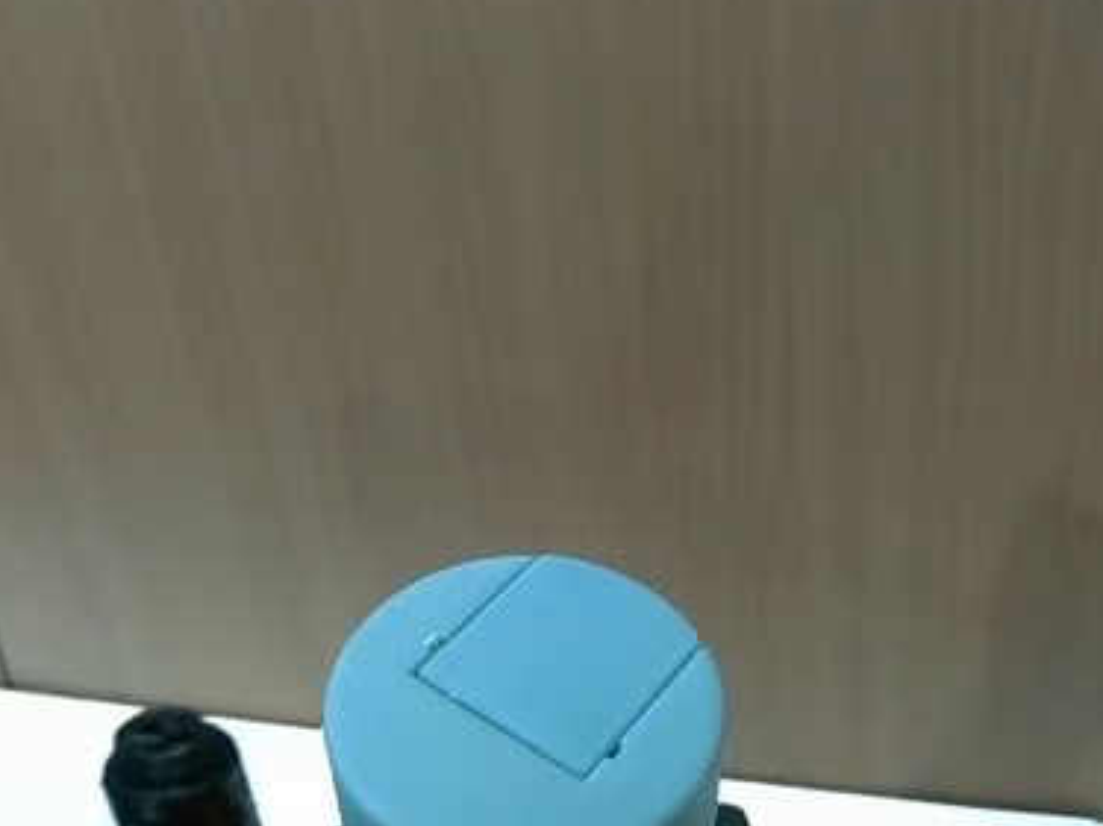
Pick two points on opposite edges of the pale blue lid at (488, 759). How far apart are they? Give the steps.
Real span ≈ 4.3 cm
Opposite edges: (330, 759), (719, 759)
Apparent span = 719 - 330 = 389 px
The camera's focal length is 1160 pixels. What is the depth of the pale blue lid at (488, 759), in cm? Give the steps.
Distance = focal length · real span / apparent span = 1160 · 4.3 / 389 = 12.8 cm
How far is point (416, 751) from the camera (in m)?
0.128
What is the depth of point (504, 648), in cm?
13.9
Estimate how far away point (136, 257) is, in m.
0.505
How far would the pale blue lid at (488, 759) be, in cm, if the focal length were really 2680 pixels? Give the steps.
Distance = focal length · real span / apparent span = 2680 · 4.3 / 389 = 29.6 cm
